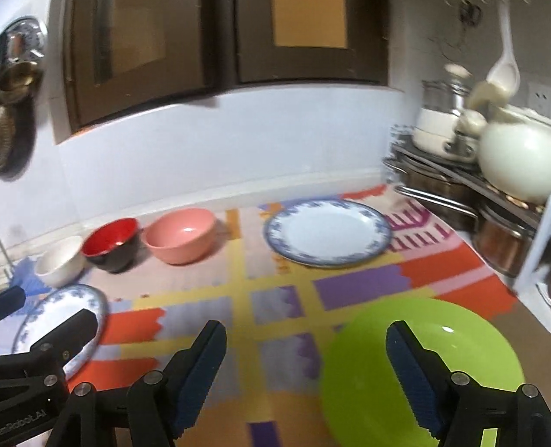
Query: Is pixel (356,76) at less than 1000 mm from the camera?
Result: yes
Query: Guess how far the lime-green plate at (374,386) is from the lens.
Result: around 199 mm
Query: Tell me the distance between the camera and pixel (147,84).
Result: around 405 mm
Query: What distance separates pixel (324,79) from the camera?
Result: around 526 mm
Query: Give me the range from the camera to pixel (469,218).
Result: around 391 mm
Query: What's the camera depth reading for pixel (444,396)?
Result: around 54 mm
Query: What depth would a depth sensor at the camera report for pixel (511,200)?
Result: around 260 mm
